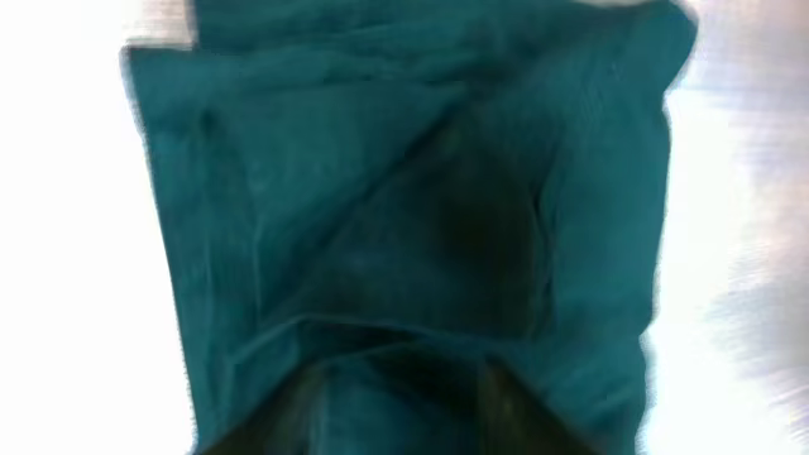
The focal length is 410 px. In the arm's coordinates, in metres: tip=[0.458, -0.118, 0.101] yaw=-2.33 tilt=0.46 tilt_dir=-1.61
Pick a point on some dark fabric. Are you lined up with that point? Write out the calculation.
Dark fabric: at (408, 147)
Where the gripper would land: (323, 264)
Error right in the image ≈ 0.042 m
Error up in the image ≈ 0.056 m
Image right, in the arm's axes = (cos(yaw), sin(yaw)) = (cos(-2.33), sin(-2.33)) = (-0.688, -0.725)
Image up, in the arm's axes = (-sin(yaw), cos(yaw)) = (0.725, -0.688)
Move = error right × image right + error up × image up = 0.042 × (-0.688, -0.725) + 0.056 × (0.725, -0.688) = (0.012, -0.069) m
Goal = tip + move = (0.458, -0.118) + (0.012, -0.069) = (0.470, -0.187) m
Distance to move = √(0.012² + (-0.069)²) = 0.070 m
Lined up (within 0.02 m)? 0.070 ≥ 0.02, so no
